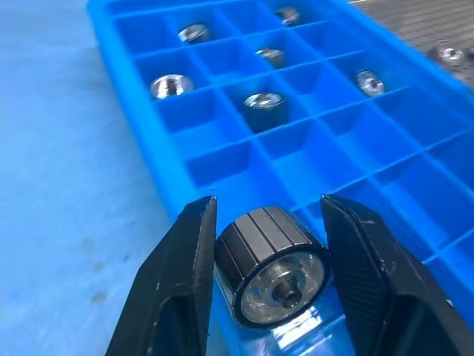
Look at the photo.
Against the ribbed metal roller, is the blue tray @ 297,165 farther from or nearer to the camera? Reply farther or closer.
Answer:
farther
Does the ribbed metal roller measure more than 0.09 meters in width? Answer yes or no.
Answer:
no
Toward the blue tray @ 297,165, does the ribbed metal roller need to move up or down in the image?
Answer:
up
